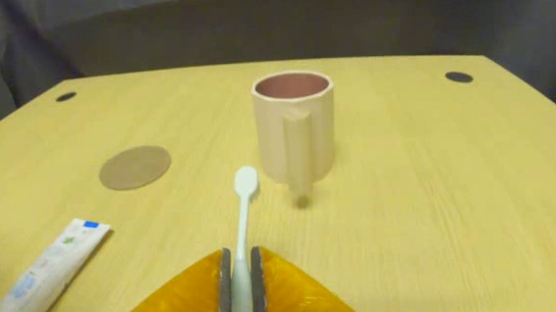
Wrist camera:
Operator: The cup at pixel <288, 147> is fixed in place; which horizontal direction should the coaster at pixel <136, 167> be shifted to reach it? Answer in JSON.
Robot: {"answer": "right"}
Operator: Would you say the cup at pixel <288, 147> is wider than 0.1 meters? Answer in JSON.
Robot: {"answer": false}
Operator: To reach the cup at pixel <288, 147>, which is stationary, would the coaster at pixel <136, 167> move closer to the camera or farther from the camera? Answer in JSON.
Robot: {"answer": "closer"}
